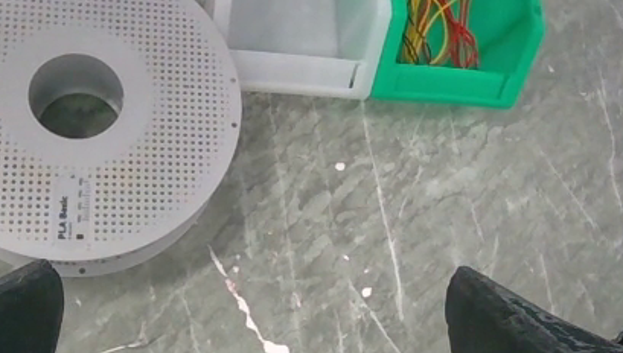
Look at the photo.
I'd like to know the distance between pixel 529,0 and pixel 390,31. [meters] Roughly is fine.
around 0.12 meters

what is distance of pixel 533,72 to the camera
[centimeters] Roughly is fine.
around 58 centimeters

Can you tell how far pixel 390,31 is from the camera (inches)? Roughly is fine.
around 18 inches

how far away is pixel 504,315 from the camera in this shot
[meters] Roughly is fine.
around 0.11 meters

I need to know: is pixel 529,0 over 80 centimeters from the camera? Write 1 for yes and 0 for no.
0

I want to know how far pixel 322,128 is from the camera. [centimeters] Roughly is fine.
around 50 centimeters

